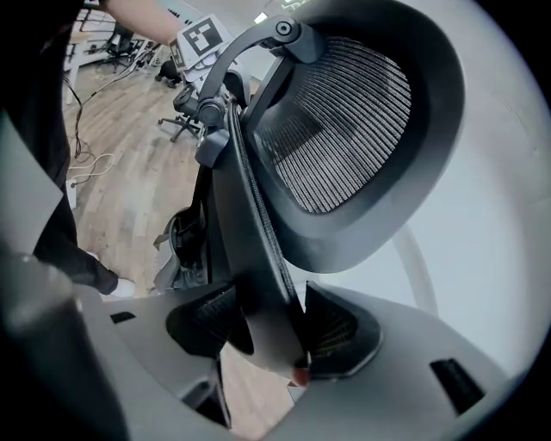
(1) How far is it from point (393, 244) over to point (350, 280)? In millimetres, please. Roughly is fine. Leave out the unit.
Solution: 556
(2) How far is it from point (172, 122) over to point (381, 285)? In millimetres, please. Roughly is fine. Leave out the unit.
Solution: 3056
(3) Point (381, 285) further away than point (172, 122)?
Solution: No
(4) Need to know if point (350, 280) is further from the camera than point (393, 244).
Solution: Yes
